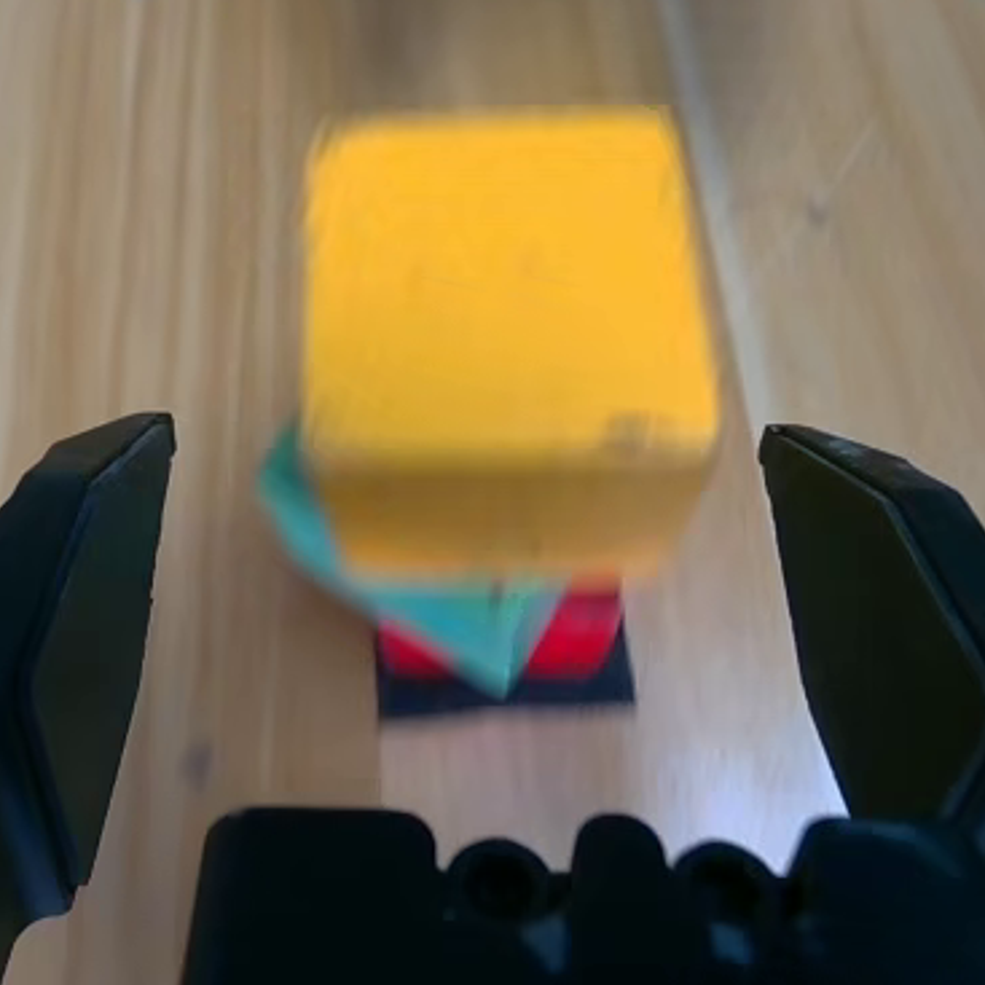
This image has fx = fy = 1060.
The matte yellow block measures 37mm across.
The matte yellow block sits 98mm from the camera.
